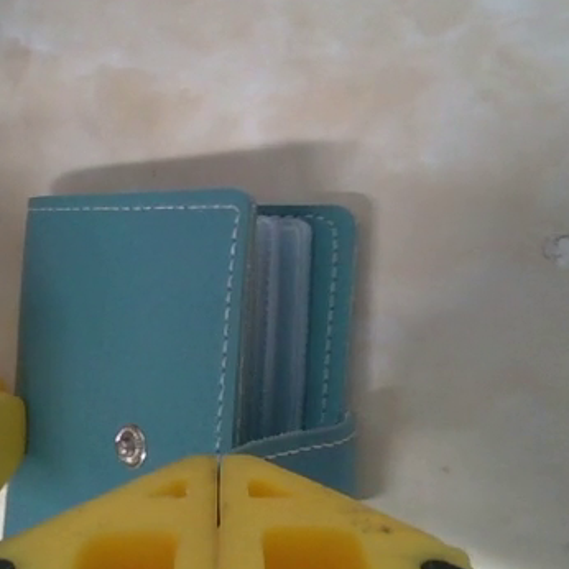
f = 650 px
**Question:** To approach the silver snap, should a gripper at the image's centre head left or right in the picture?
**Answer:** Left.

**Question:** Using screen coordinates where y increases downward, is the dy needed to move a cursor from the wallet to the silver snap negative or positive?
**Answer:** Positive.

